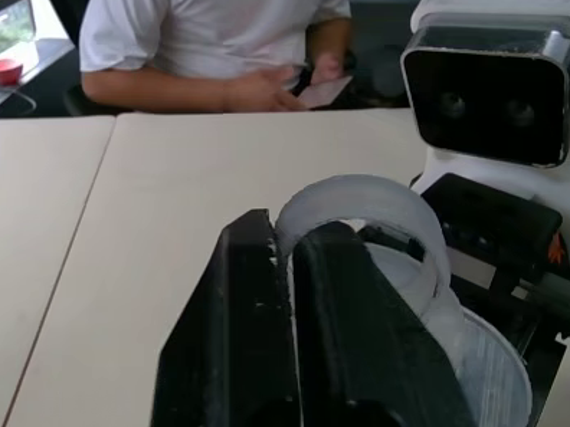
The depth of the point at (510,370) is 12.0 cm.
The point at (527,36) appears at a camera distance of 13.5 cm.
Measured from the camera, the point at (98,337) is 36.6 cm away.
